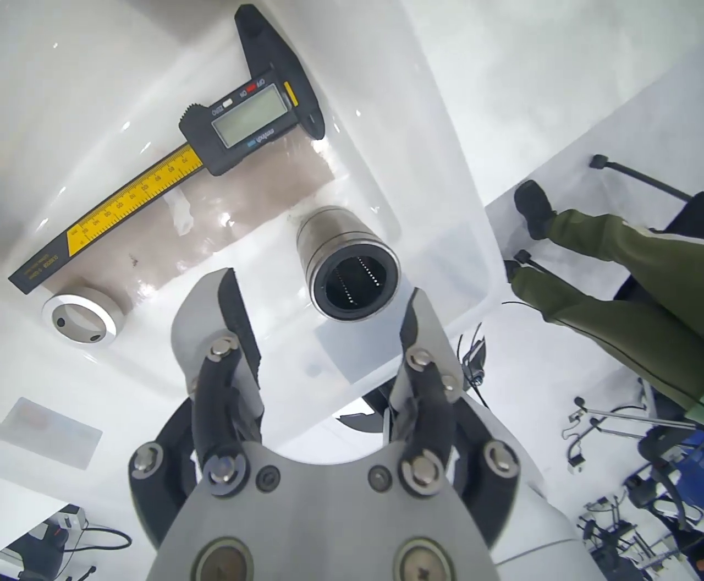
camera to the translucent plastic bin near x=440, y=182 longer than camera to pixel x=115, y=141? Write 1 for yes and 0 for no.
1

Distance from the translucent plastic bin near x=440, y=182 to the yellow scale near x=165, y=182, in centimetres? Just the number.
18.8

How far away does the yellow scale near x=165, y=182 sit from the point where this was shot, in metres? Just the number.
0.154

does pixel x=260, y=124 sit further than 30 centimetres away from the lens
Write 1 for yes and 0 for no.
0

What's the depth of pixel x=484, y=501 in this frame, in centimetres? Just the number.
6.2

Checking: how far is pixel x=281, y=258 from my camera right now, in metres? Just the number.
0.202

